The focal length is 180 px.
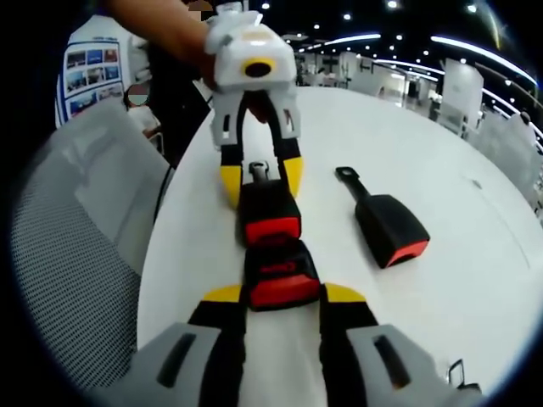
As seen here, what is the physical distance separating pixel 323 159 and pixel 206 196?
0.179 metres

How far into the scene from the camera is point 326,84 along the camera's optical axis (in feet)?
13.111

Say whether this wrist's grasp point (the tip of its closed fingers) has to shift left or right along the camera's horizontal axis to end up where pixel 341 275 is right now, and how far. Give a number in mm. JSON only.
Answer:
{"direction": "right", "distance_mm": 46}

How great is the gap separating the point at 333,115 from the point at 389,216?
464 millimetres

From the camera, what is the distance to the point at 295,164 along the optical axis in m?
0.180

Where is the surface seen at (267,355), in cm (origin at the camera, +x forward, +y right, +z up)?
(8.6, -0.7, -9.6)

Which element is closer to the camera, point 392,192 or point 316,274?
point 316,274

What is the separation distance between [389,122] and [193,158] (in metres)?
0.592

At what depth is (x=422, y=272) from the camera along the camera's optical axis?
0.115 m

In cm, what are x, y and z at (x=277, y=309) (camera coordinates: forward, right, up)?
(10.9, -0.1, -7.1)

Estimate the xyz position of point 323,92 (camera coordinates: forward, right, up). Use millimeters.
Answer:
(984, 305, 764)

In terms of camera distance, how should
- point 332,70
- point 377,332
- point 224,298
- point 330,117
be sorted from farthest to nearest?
point 332,70
point 330,117
point 224,298
point 377,332

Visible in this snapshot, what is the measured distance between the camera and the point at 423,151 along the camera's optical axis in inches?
12.09

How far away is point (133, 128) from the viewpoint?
20.3cm

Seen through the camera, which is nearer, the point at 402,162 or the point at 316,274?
the point at 316,274

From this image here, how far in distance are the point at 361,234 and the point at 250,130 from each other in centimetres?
35.1

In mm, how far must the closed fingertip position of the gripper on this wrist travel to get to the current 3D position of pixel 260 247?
37

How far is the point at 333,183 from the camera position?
217mm

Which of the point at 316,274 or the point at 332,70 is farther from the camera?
the point at 332,70

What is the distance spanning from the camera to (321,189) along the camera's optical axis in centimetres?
21.0

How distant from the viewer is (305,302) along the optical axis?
0.351ft

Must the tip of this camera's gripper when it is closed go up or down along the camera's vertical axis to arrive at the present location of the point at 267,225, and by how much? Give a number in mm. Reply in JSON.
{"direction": "up", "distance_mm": 48}

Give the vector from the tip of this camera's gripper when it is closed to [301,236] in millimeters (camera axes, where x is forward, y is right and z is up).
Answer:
(34, 18, 35)

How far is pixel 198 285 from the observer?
0.127 m

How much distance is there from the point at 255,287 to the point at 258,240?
41 mm

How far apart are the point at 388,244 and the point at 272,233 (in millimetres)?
91

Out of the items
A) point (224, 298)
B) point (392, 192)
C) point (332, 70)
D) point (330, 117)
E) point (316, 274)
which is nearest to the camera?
point (224, 298)
